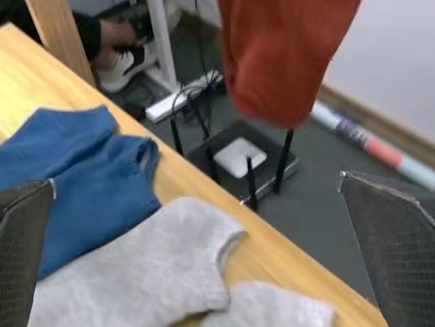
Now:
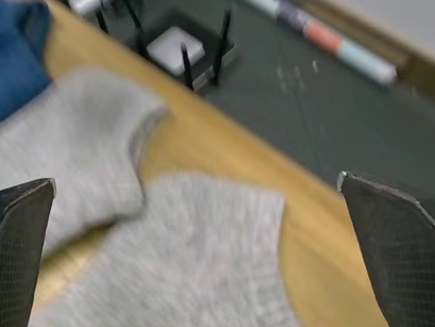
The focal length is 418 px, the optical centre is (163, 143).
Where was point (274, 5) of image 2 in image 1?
[335, 121]
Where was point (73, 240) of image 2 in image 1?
[176, 324]
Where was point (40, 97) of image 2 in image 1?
[153, 217]
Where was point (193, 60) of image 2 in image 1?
[256, 168]
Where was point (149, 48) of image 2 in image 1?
[216, 156]
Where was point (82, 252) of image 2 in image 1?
out of view
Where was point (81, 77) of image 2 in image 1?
[182, 202]
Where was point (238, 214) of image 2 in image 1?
[299, 317]
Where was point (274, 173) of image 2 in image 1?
[327, 287]
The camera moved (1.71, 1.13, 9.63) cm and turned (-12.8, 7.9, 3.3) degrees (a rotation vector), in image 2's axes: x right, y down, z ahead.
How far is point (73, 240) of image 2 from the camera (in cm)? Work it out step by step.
In image 1: (176, 324)
Lens distortion: small
Without the rotation = (176, 324) rotated by (12.8, -7.9, -3.3) degrees = (126, 222)
Shift in x = 126 - 73 = 53 px
Pixels from centre = 126 - 163 = -37 px
Depth = (focal length · move right - pixels from centre · move ahead) / shift = (418 · 1.71 - (-37) · 9.63) / 53 = (714.78 - (-356.31)) / 53 = 1071.09 / 53 = 20.2 cm
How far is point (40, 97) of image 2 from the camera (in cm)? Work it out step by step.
In image 1: (153, 217)
Lens distortion: small
Without the rotation = (153, 217) rotated by (12.8, -7.9, -3.3) degrees = (97, 125)
Shift in x = 97 - 40 = 57 px
Pixels from centre = 97 - 163 = -66 px
Depth = (focal length · move right - pixels from centre · move ahead) / shift = (418 · 1.71 - (-66) · 9.63) / 57 = (714.78 - (-635.58)) / 57 = 1350.36 / 57 = 23.7 cm
